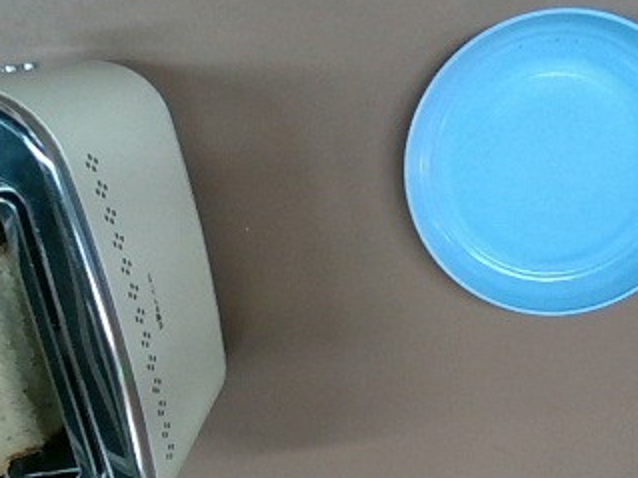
Would you say the surface at (373, 419) sits under 40 inches away from the camera?
Answer:
Yes
Let me know the depth of the surface at (177, 81).
Answer:
20.4 inches
What's the camera's distance to the surface at (493, 17)?
Answer:
19.0 inches
Depth to the surface at (581, 297), please.
Answer:
20.2 inches
